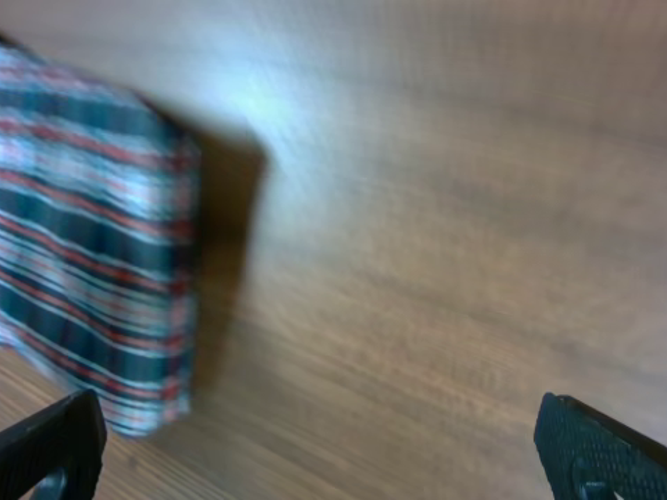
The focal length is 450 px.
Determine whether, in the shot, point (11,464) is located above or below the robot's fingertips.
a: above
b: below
b
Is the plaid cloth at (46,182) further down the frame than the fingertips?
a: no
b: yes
a
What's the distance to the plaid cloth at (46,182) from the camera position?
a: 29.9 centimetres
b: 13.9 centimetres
a
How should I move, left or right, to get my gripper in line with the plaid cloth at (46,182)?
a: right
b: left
b
